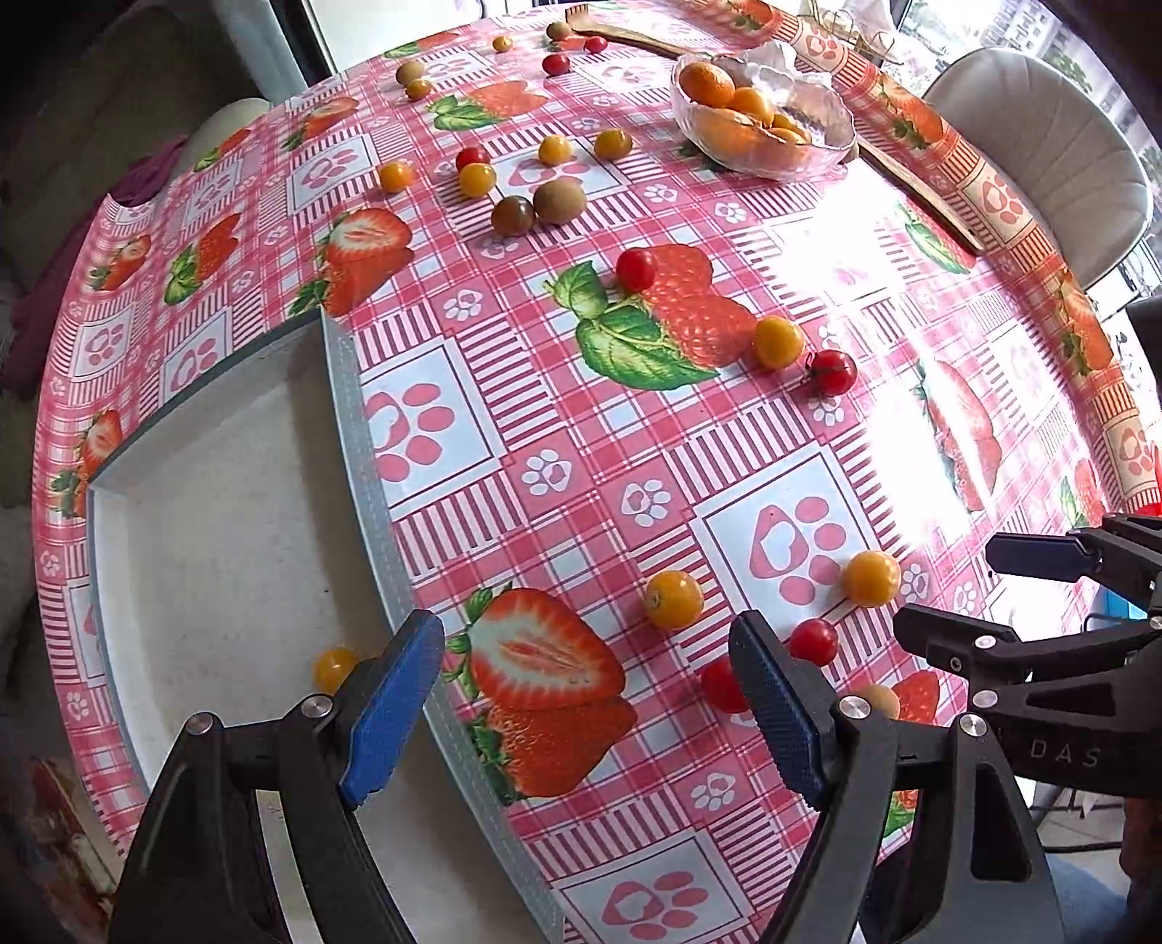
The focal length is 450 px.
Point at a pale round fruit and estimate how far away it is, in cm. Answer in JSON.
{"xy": [558, 201], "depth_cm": 18.8}
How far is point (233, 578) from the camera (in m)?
0.165
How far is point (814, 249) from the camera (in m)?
0.207
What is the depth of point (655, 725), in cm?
15.9
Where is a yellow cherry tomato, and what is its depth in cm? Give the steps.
Location: (675, 601)
Edges: (645, 600), (704, 600)
Apparent size = 704 − 645 = 59 px
True size ≈ 2.2 cm
Depth = focal length × true size / apparent size = 450 × 2.2 / 59 = 16.8 cm
